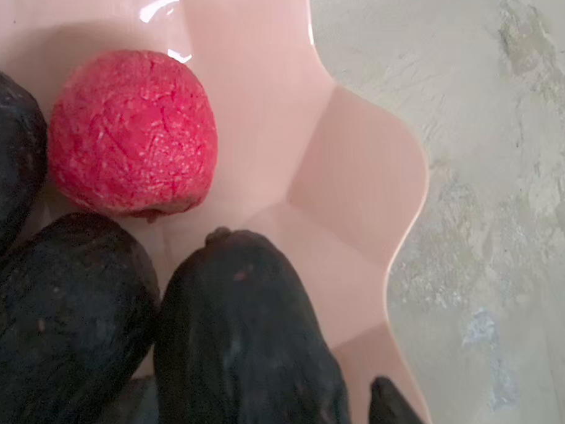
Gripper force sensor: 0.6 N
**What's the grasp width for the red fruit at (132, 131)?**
I'd say 5.0 cm.

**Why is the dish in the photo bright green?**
The dish isn't green; it is pink.

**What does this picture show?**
A pink dish with a wavy rim holds several dark, rough-skinned oval items and one round, bright pinkish-red item, on a worn greyish surface.

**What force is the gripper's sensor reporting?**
0.6 N

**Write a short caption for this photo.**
A bright reddish ball-shaped item beside dark oval ones in a scalloped pink dish.

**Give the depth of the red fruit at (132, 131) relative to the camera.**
It's roughly 11.8 cm from the lens.

